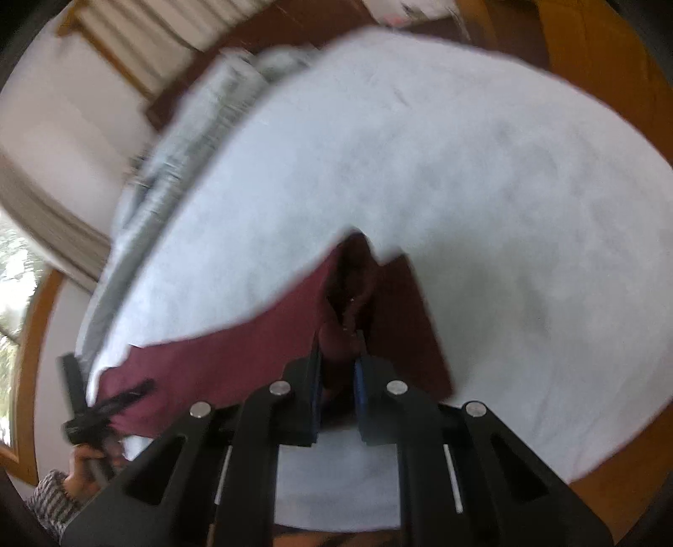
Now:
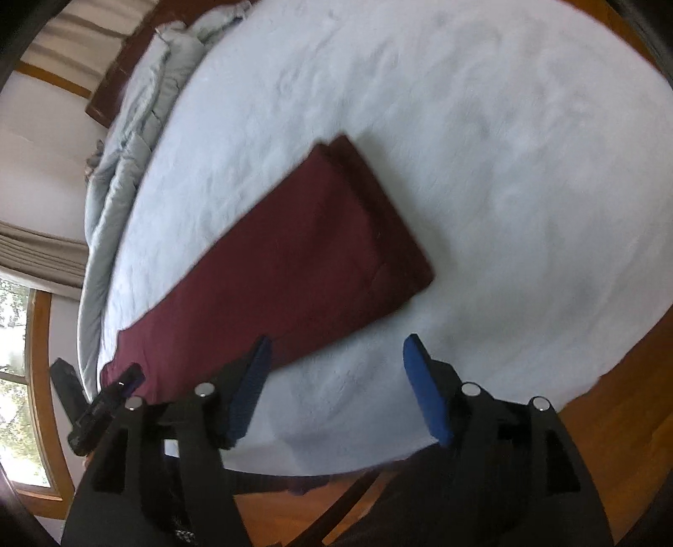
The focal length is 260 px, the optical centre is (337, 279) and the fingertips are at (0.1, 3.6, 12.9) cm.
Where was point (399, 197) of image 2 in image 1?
[440, 325]
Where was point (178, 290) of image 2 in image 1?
[210, 339]
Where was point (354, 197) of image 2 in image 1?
[401, 314]
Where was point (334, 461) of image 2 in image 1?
[337, 521]
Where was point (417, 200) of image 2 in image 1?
[455, 333]
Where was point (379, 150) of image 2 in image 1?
[430, 272]
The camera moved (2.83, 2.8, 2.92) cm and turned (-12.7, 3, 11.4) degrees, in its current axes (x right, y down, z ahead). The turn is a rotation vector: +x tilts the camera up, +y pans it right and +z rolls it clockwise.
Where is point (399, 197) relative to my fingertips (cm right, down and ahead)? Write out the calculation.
In image 1: (440, 325)
Lens distortion: too large to triangulate
Depth by eye ≈ 14.9 cm
Right of the camera ≈ 3.8 cm
Down from the camera ≈ -5.0 cm
From the fingertips = (right, down, depth) − fingertips = (3.8, -5.0, 14.9) − (0.1, 3.6, 12.9) = (3.7, -8.6, 2.0) cm
Is that point where the fingertips would close? no
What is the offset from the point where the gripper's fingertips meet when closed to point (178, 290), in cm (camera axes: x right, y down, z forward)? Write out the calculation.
In image 1: (210, 339)
Lens distortion: too large to triangulate
Depth by eye ≈ 28.8 cm
Right of the camera ≈ -20.3 cm
Down from the camera ≈ 1.5 cm
From the fingertips = (right, down, depth) − fingertips = (-20.3, 1.5, 28.8) − (0.1, 3.6, 12.9) = (-20.4, -2.1, 15.9) cm
Is that point where the fingertips would close? no
